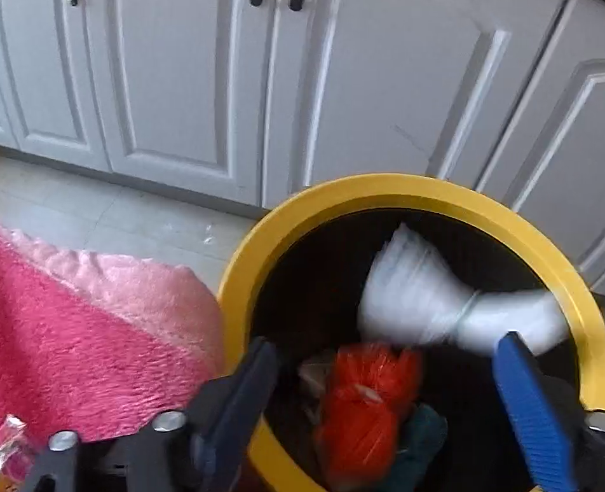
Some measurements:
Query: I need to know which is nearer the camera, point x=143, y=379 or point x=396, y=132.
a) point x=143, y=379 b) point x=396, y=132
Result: a
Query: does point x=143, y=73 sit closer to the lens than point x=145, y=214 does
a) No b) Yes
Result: b
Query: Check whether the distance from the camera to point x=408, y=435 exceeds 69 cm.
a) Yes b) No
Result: b
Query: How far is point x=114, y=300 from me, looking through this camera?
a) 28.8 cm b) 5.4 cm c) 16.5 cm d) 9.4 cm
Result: c
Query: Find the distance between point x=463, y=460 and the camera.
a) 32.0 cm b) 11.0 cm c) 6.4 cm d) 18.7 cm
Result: a
